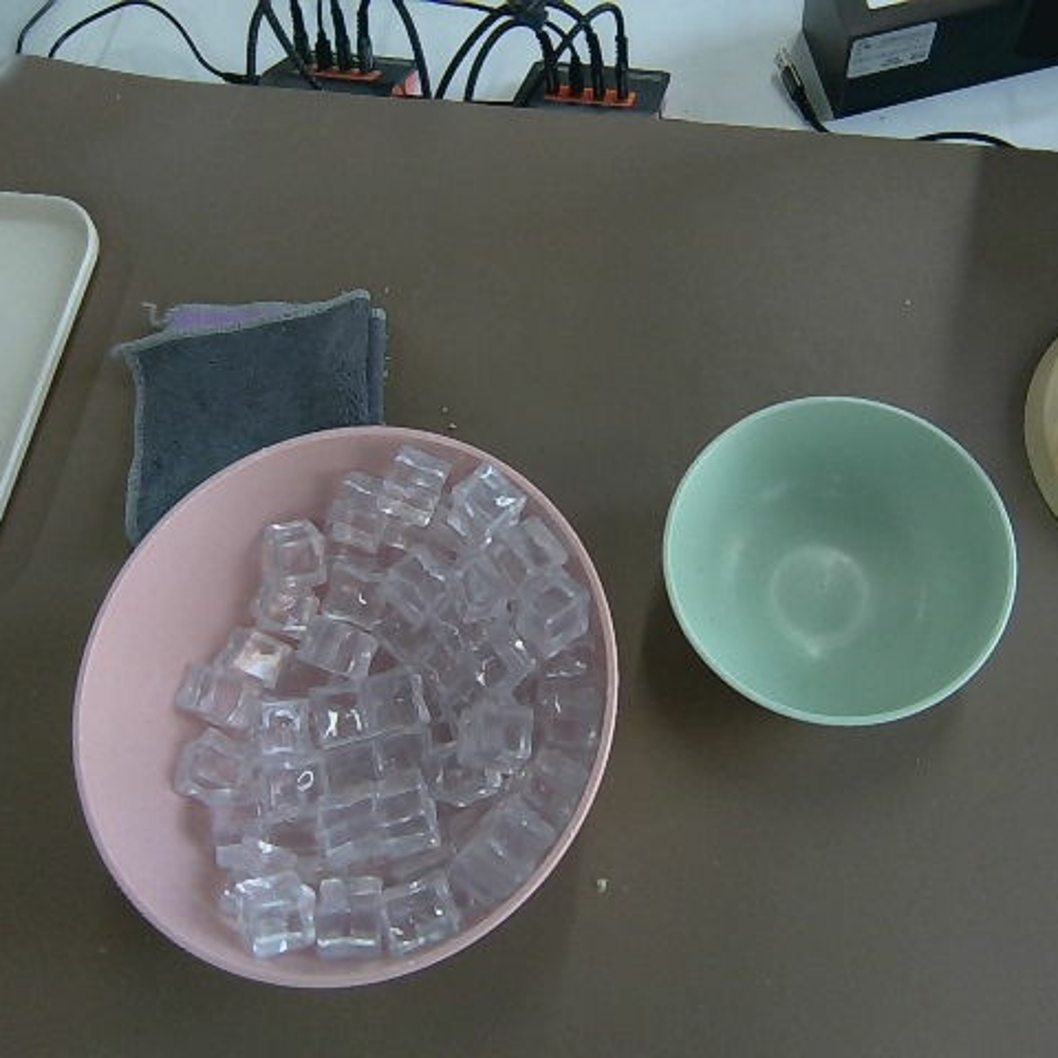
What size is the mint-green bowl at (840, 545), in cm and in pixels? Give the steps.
Physical span ~ 13.4 cm
Opposite edges: (664, 560), (1015, 560)
Span in pixels = 1015 - 664 = 351 px
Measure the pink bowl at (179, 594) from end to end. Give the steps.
Physical span ~ 19.8 cm
Opposite edges: (344, 430), (344, 986)
Span in pixels = 986 - 430 = 556 px
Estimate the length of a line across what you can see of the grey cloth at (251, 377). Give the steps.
Physical span ~ 13.7 cm
Opposite edges: (135, 435), (382, 313)
Span in pixels = sqrt((382 - 135)**2 + (435 - 313)**2) = 275 px
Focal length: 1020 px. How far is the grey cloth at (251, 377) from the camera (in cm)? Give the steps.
Depth = focal length * physical span / span in pixels = 1020 * 13.7 / 275 = 50.8 cm
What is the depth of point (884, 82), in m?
0.630
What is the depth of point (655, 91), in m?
0.647
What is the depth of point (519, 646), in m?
0.385
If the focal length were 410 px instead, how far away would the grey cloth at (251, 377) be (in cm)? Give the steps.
Depth = focal length * physical span / span in pixels = 410 * 13.7 / 275 = 20.4 cm
